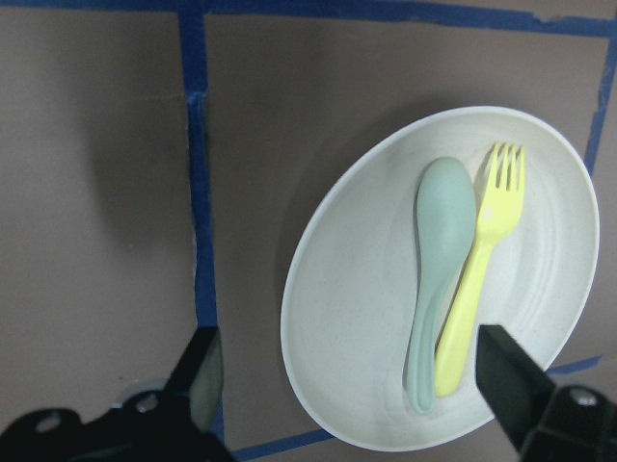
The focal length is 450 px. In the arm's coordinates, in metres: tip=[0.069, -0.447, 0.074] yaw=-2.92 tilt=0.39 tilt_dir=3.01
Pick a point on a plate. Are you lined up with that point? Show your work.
Plate: at (352, 278)
Spot straight below the gripper: (294, 269)
Error right in the picture ≈ 0.040 m
Error up in the picture ≈ -0.020 m
Picture right, in the arm's axes = (cos(yaw), sin(yaw)) = (cos(-2.92), sin(-2.92)) = (-0.976, -0.220)
Picture up, in the arm's axes = (-sin(yaw), cos(yaw)) = (0.220, -0.976)
Move = error right · picture right + error up · picture up = 0.040 · (-0.976, -0.220) + (-0.020) · (0.220, -0.976) = (-0.043, 0.011) m
Goal = tip + move = (0.069, -0.447) + (-0.043, 0.011) = (0.026, -0.436) m
Distance to move = √((-0.043)² + 0.011²) = 0.044 m
Lined up (within 0.02 m)? 0.044 ≥ 0.02, so no
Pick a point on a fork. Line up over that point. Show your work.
Fork: at (502, 202)
Spot straight below the gripper: (294, 269)
Error right in the picture ≈ 0.119 m
Error up in the picture ≈ 0.020 m
Picture right, in the arm's axes = (cos(yaw), sin(yaw)) = (cos(-2.92), sin(-2.92)) = (-0.976, -0.220)
Picture up, in the arm's axes = (-sin(yaw), cos(yaw)) = (0.220, -0.976)
Move = error right · picture right + error up · picture up = 0.119 · (-0.976, -0.220) + 0.020 · (0.220, -0.976) = (-0.112, -0.046) m
Goal = tip + move = (0.069, -0.447) + (-0.112, -0.046) = (-0.043, -0.493) m
Distance to move = √((-0.112)² + (-0.046)²) = 0.121 m
Lined up before moving (within 0.02 m)? 0.121 ≥ 0.02, so no
